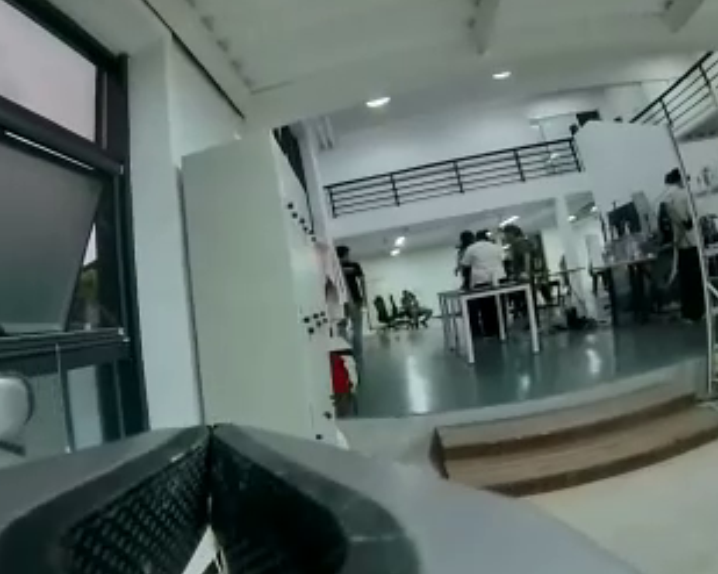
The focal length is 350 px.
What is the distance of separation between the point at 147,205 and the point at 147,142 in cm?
30.2

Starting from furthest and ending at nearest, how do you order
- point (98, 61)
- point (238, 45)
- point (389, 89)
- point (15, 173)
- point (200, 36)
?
point (389, 89)
point (238, 45)
point (200, 36)
point (98, 61)
point (15, 173)

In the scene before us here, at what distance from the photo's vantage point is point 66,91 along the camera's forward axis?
1.004 m

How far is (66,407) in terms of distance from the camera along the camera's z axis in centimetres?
99.0

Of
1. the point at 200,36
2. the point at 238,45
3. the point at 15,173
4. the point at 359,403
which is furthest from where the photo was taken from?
the point at 359,403

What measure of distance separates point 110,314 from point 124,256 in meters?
0.254

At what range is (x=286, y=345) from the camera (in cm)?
119.6

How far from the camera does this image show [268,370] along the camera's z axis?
3.906 feet

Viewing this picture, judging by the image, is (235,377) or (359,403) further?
(359,403)

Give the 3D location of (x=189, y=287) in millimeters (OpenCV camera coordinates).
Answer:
(-641, 8, 1230)

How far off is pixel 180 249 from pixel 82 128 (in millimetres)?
775

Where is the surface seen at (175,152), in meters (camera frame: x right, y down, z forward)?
(-0.746, -0.580, 1.260)

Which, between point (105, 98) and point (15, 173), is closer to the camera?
point (15, 173)

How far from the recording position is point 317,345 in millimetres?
1516

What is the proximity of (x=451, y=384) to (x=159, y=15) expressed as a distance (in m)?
3.236

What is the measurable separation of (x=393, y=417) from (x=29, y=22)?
2.969m

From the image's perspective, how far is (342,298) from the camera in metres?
2.920

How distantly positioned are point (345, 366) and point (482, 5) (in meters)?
2.607

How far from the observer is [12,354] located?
2.080 feet

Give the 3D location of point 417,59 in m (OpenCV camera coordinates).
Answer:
(0.522, -1.614, 2.361)

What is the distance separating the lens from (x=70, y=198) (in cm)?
99.2

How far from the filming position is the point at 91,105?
3.869 ft

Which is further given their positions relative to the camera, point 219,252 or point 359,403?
point 359,403
